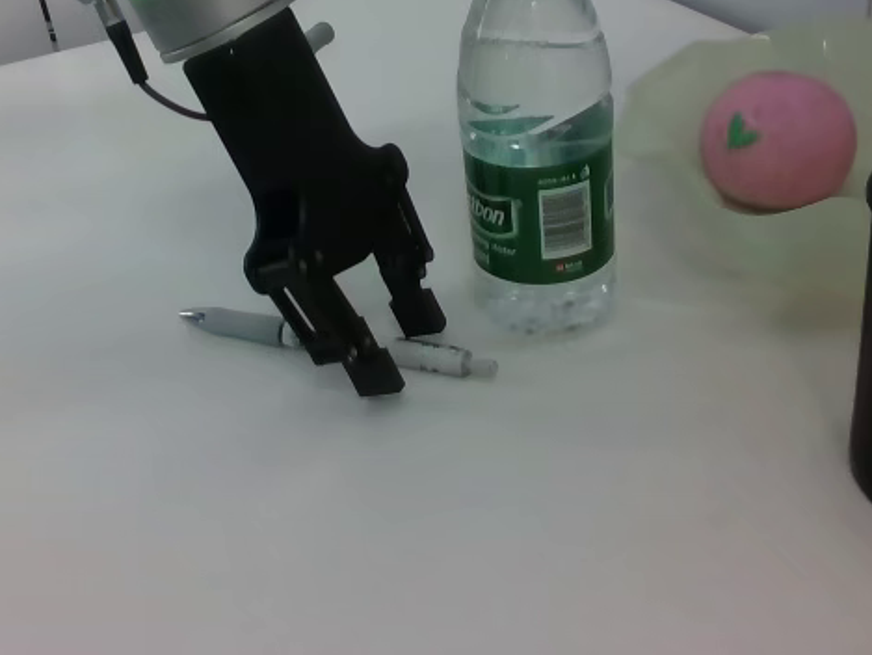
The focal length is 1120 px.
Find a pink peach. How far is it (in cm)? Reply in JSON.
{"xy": [778, 140], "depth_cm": 50.4}
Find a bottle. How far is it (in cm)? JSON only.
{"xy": [540, 134], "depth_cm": 42.1}
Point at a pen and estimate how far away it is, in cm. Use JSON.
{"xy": [233, 322], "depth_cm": 51.1}
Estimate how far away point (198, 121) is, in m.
0.72
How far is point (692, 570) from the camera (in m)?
0.36
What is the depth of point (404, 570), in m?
0.37
